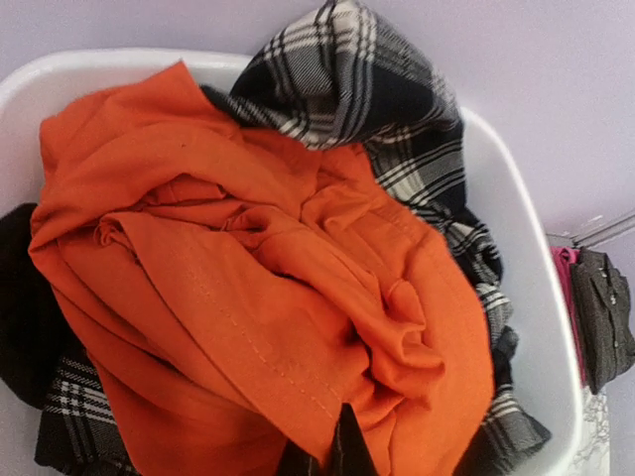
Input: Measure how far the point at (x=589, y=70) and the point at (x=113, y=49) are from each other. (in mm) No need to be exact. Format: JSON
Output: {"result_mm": 328}
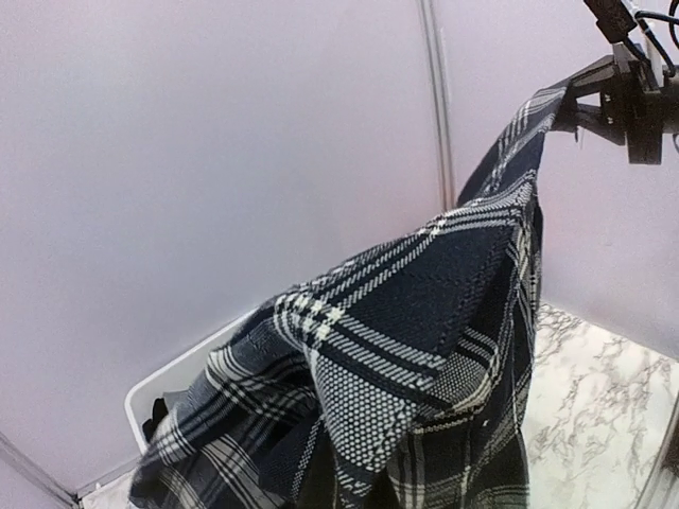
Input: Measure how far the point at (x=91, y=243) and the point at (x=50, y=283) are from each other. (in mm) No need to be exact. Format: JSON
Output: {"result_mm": 99}
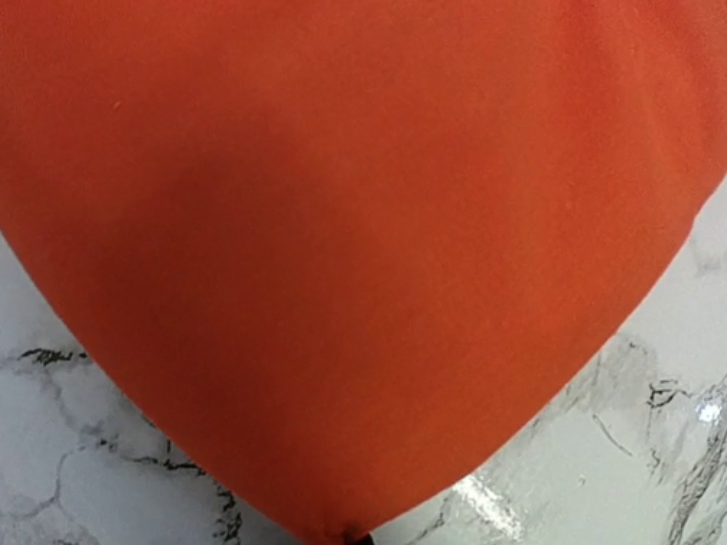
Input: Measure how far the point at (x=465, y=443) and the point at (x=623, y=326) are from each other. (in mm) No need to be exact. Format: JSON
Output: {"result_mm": 54}
